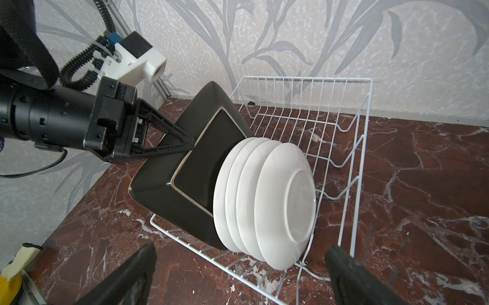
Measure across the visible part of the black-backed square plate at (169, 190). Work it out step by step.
True span: about 20.3 cm
Edge pixels: (173, 224), (240, 113)
Span in pixels = sqrt((240 - 173)^2 + (224 - 113)^2) = 130 px
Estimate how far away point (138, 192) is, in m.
0.20
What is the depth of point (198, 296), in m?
0.34
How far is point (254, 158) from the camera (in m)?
0.27
